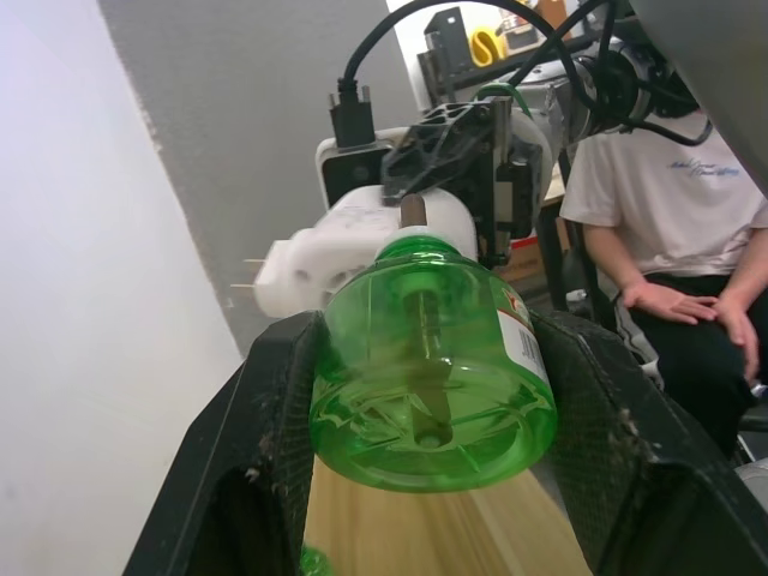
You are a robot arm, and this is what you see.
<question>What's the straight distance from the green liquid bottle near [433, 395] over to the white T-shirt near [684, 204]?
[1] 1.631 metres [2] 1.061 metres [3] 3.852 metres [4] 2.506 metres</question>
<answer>[2] 1.061 metres</answer>
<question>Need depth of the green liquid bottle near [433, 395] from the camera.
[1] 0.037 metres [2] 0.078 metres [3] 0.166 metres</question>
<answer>[2] 0.078 metres</answer>
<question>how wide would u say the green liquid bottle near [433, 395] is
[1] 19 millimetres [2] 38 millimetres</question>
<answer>[2] 38 millimetres</answer>
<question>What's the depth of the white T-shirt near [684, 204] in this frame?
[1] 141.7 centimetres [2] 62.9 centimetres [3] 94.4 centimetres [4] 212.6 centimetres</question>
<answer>[3] 94.4 centimetres</answer>
